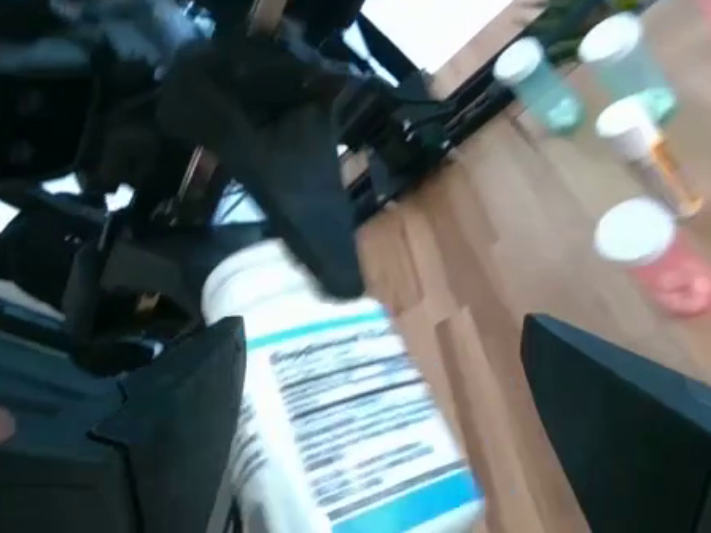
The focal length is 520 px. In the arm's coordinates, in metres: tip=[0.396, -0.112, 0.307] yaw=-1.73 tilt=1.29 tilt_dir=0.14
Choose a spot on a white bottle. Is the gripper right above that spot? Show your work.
White bottle: pixel (333, 398)
Where the gripper would land: (681, 524)
Gap right in the picture ≈ -0.023 m
Gap up in the picture ≈ -0.003 m
Picture right, in the arm's axes = (cos(yaw), sin(yaw)) = (cos(-1.73), sin(-1.73)) = (-0.159, -0.987)
Picture up, in the arm's axes = (-sin(yaw), cos(yaw)) = (0.987, -0.159)
Move = gap right × picture right + gap up × picture up = -0.023 × (-0.159, -0.987) + (-0.003) × (0.987, -0.159) = (0.001, 0.023) m
Goal = tip + move = (0.396, -0.112) + (0.001, 0.023) = (0.397, -0.089) m
Distance to move = √(0.001² + 0.023²) = 0.023 m
Lined up (within 0.02 m)? 0.023 ≥ 0.02, so no
